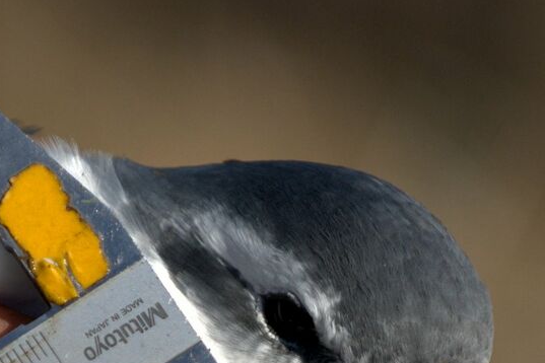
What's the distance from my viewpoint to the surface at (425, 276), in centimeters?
about 21.5 cm

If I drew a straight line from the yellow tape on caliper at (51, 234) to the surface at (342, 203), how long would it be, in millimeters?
about 40 mm

